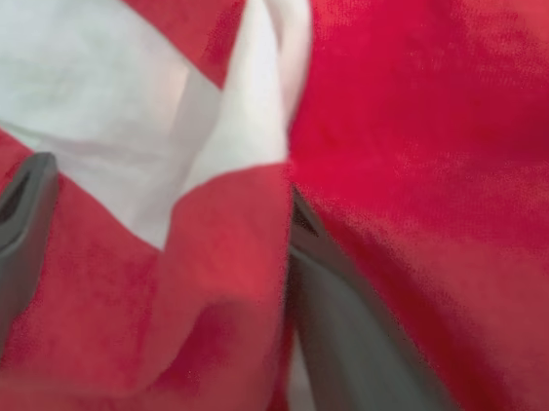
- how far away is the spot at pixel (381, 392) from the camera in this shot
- About 70 mm.
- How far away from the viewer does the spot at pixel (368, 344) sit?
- About 75 mm.
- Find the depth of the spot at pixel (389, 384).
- About 71 mm.
